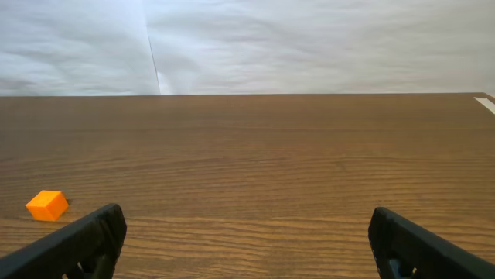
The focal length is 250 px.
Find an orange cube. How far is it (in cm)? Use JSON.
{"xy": [47, 205], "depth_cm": 30.5}
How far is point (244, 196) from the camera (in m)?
0.347
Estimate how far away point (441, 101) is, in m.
0.585
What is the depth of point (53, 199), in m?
0.313
